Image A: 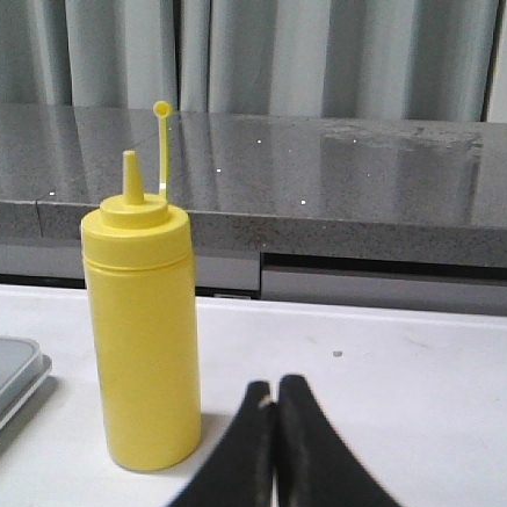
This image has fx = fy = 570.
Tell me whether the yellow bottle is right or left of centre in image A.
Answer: Left
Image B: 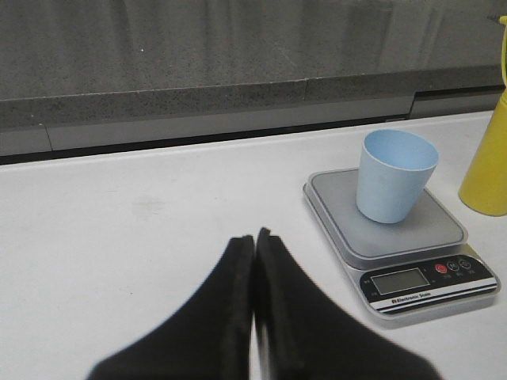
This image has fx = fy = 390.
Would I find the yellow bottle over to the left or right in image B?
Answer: Right
